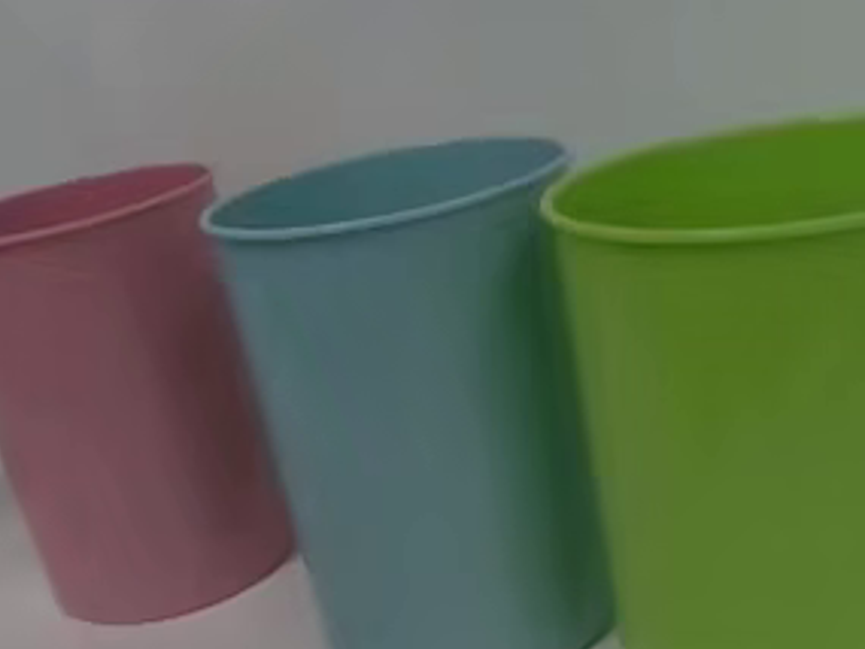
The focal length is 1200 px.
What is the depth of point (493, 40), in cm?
58.4
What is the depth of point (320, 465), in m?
0.503
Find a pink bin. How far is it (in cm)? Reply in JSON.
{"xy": [110, 365], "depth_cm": 58.6}
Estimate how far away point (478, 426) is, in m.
0.476
